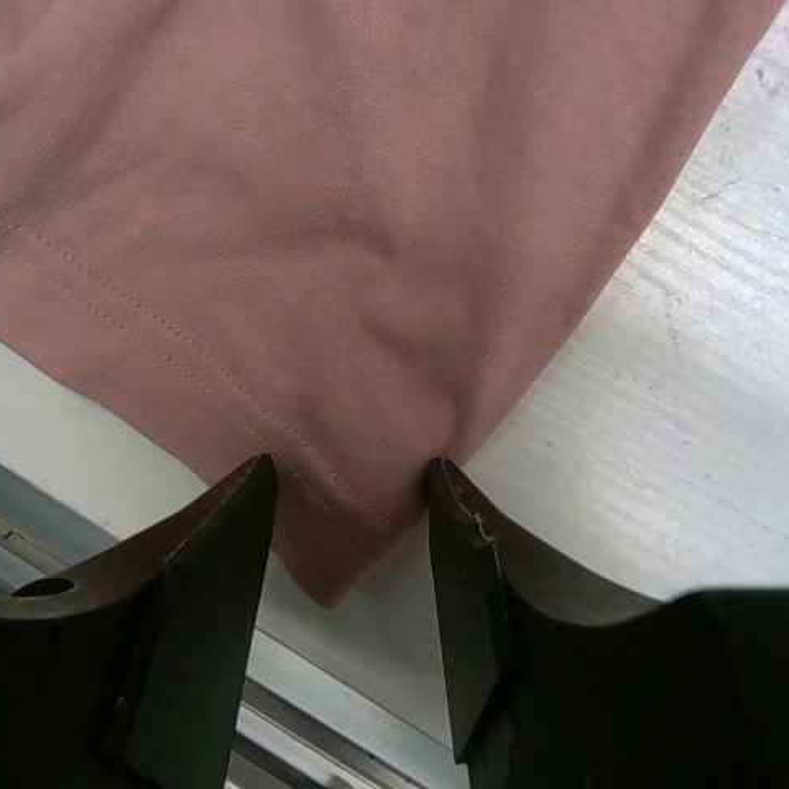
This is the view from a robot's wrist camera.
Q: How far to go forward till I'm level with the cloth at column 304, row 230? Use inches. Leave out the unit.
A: 1.4
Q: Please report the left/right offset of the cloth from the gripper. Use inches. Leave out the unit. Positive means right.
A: -0.4
